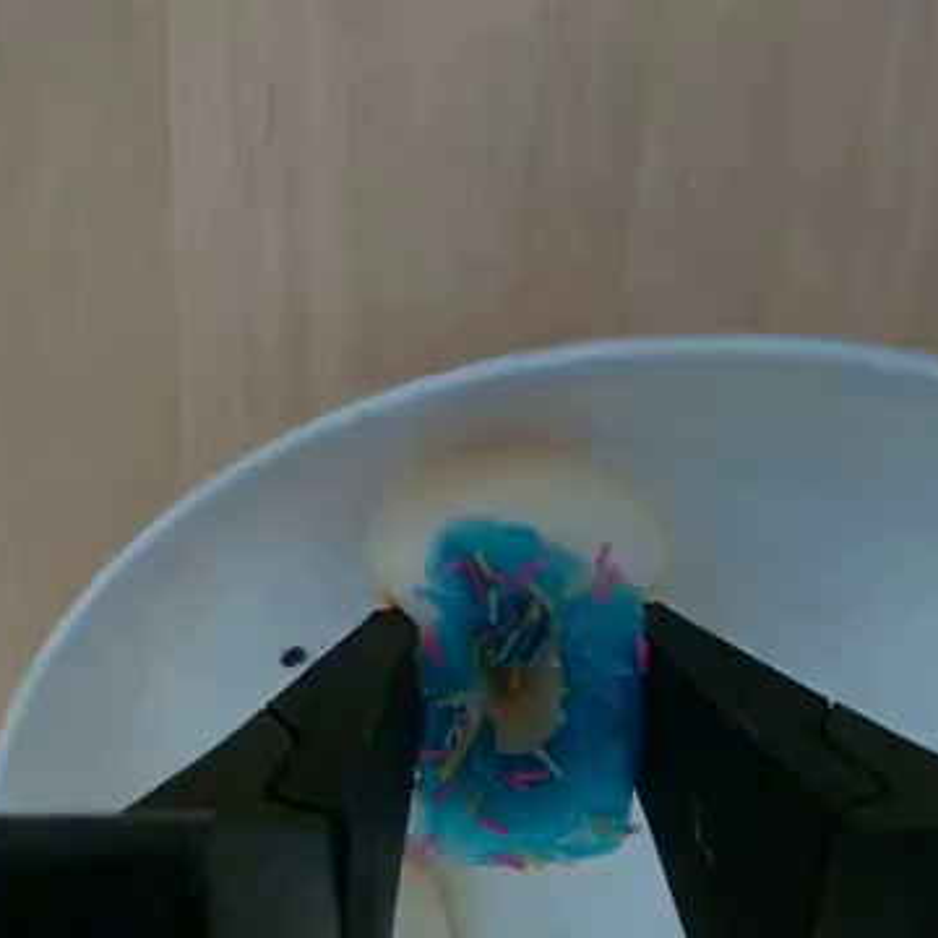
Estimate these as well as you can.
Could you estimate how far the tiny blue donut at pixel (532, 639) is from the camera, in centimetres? About 9 centimetres
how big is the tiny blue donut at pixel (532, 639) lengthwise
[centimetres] About 4 centimetres
